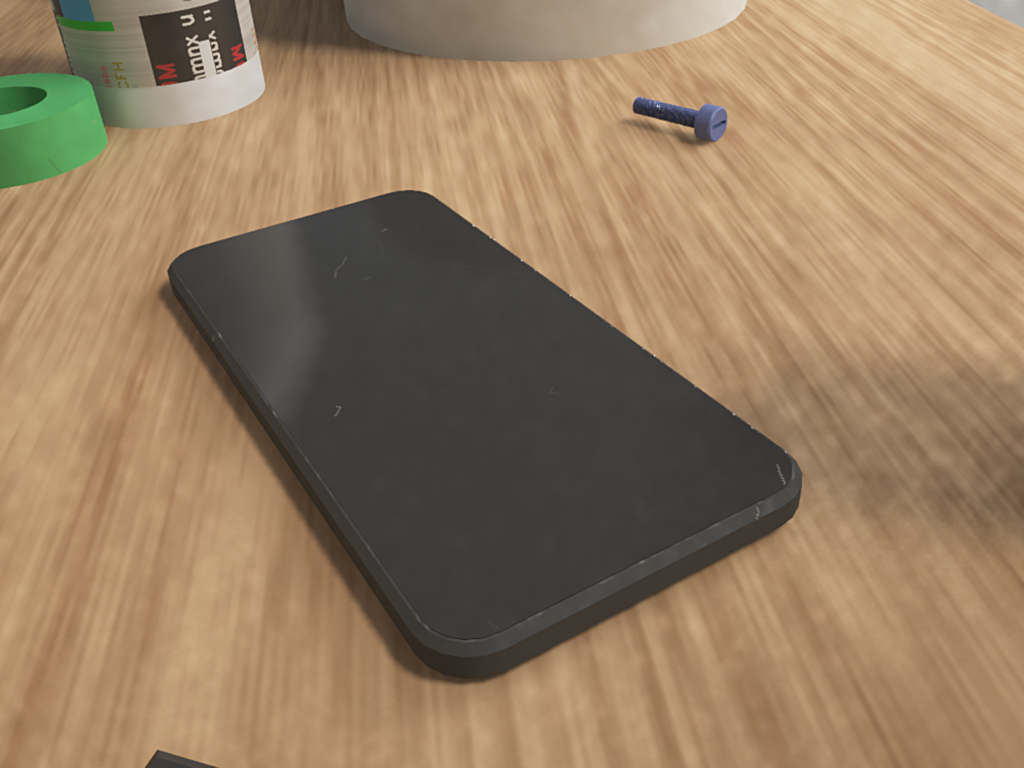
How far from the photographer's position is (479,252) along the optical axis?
0.816ft

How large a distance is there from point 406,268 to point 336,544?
89mm

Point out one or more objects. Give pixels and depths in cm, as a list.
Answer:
- bolt (701, 120): 31.7 cm

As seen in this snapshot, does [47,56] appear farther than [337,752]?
Yes

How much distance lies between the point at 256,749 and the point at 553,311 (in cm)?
11.6

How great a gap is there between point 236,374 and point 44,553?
0.174ft

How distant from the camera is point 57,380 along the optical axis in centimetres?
22.5

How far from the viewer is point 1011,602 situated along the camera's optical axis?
15.8 cm

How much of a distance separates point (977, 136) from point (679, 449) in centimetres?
20.2

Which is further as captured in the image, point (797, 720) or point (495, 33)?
point (495, 33)

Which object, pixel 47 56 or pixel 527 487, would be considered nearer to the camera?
pixel 527 487

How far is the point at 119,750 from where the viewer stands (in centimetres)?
14.3

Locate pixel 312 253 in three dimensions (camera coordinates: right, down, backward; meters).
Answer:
(-0.051, -0.034, -0.253)

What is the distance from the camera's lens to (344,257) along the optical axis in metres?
0.250

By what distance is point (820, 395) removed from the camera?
206mm

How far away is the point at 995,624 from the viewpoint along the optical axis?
0.155 meters

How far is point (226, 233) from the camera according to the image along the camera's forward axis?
284 mm

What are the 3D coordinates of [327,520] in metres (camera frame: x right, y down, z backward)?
(-0.033, 0.025, -0.178)
